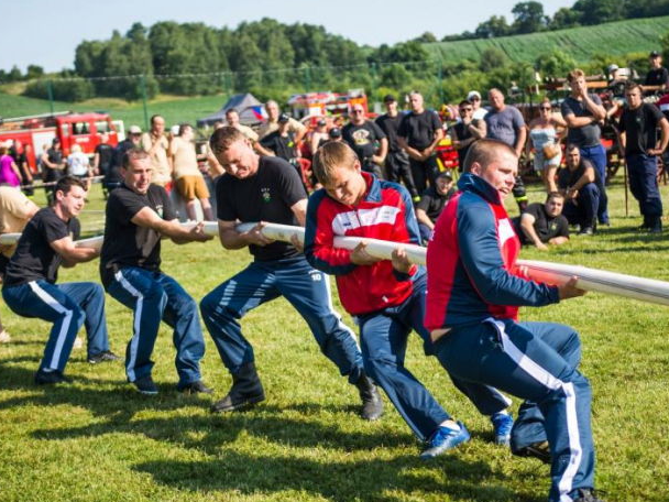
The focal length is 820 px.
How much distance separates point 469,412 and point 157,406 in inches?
96.5

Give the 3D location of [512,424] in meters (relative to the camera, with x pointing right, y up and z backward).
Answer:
(1.06, -1.04, -4.96)

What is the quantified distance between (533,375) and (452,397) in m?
2.05

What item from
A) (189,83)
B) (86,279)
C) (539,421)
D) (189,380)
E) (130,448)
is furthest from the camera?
(189,83)

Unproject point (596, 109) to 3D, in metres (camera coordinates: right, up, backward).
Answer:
(3.86, 2.08, -12.13)

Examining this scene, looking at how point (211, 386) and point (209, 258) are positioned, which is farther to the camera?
point (209, 258)

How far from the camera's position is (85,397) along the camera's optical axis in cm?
683

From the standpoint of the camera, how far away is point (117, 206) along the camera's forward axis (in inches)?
263

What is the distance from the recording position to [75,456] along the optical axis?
17.8ft

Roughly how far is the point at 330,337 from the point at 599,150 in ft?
28.2

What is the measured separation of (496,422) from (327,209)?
5.35 feet

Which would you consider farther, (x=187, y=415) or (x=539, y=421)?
(x=187, y=415)

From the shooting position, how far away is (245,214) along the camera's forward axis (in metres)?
6.12

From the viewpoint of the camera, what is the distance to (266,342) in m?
7.89

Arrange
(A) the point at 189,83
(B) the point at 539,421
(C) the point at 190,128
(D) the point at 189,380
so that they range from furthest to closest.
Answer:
(A) the point at 189,83, (C) the point at 190,128, (D) the point at 189,380, (B) the point at 539,421

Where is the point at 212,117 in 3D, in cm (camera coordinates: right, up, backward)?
(-681, 749, -4593)

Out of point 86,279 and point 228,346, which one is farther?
point 86,279

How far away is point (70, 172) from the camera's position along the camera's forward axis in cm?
2532

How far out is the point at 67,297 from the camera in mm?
7512

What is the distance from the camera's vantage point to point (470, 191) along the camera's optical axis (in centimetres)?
393

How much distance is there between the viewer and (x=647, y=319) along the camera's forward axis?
7.37 meters

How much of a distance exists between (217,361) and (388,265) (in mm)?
3052

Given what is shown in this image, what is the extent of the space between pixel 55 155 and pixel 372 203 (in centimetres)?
2407
